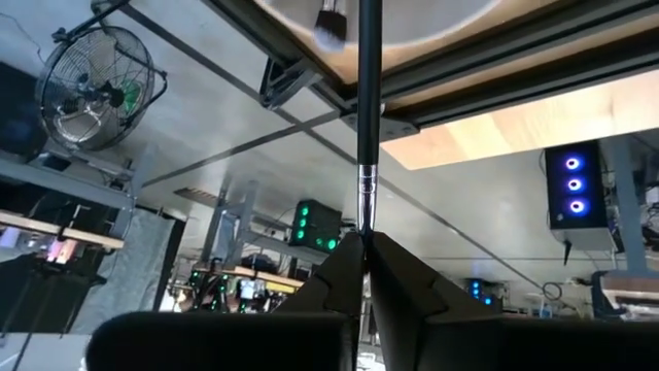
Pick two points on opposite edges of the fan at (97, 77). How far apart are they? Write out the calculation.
Actual size ≈ 48.8 cm
Opposite edges: (40, 110), (147, 50)
Size in the image = √((147 − 40)² + (110 − 50)²) = 123 px
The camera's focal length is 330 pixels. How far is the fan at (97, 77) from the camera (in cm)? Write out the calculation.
Distance from the camera = focal length × actual size ÷ size in the image = 330 × 48.8 ÷ 123 = 130.9 cm
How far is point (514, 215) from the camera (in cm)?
292.5
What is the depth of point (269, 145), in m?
2.385
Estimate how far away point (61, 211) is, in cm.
220.9
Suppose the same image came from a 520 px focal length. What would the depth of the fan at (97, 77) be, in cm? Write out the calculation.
Distance from the camera = focal length × actual size ÷ size in the image = 520 × 48.8 ÷ 123 = 206.3 cm
